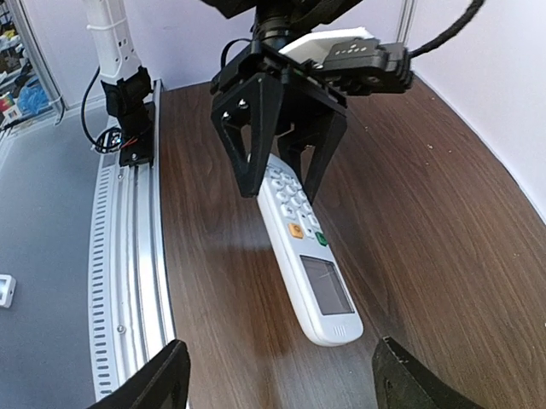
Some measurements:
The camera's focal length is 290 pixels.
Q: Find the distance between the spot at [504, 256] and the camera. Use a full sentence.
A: The spot at [504, 256] sits 385 millimeters from the camera.
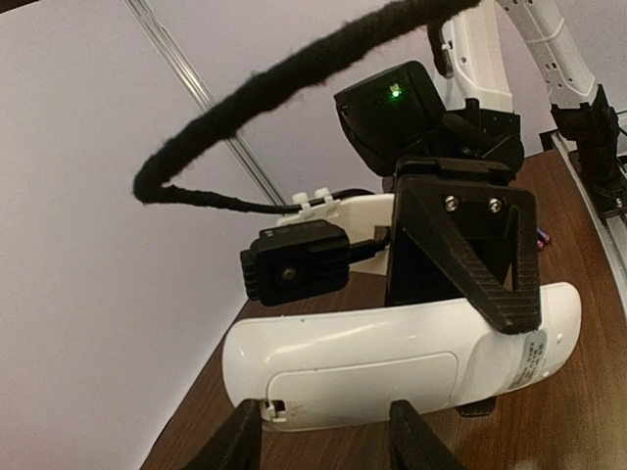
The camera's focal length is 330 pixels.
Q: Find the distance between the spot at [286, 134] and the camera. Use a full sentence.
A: The spot at [286, 134] sits 820 millimeters from the camera.
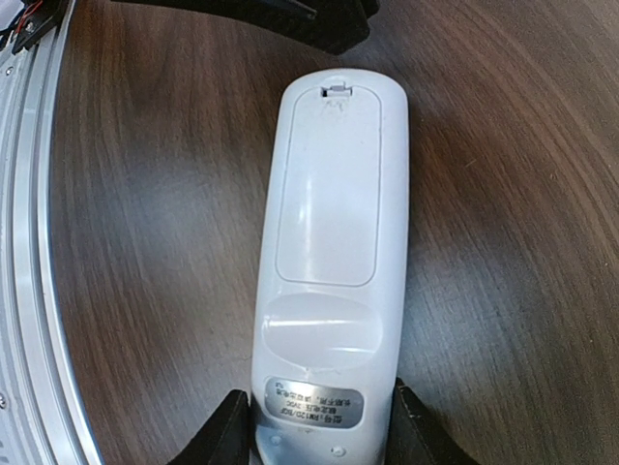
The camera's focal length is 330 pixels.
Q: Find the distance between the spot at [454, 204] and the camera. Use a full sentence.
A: The spot at [454, 204] sits 107 millimeters from the camera.
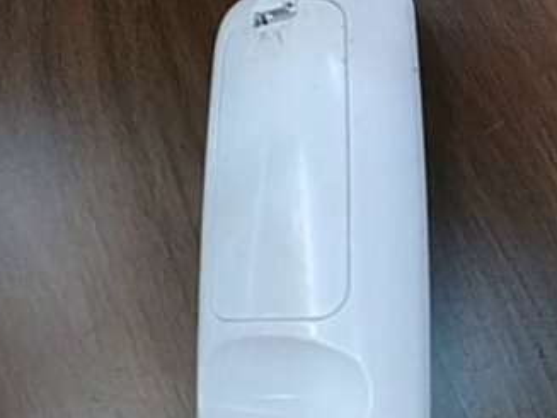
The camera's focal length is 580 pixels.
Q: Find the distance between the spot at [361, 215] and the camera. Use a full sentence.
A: The spot at [361, 215] sits 91 millimeters from the camera.
